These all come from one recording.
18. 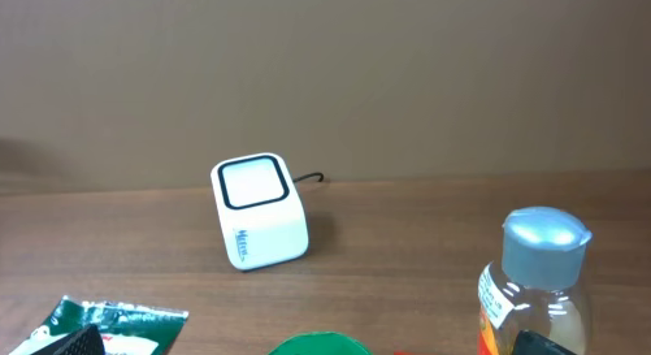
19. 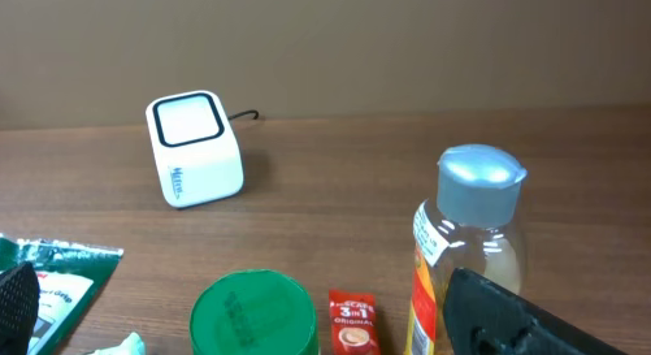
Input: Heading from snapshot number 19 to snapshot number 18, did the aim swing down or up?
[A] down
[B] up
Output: [B]
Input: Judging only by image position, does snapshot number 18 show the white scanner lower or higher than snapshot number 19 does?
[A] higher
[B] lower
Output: [B]
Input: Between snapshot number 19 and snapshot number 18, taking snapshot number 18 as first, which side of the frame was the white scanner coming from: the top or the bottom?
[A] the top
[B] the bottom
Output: [B]
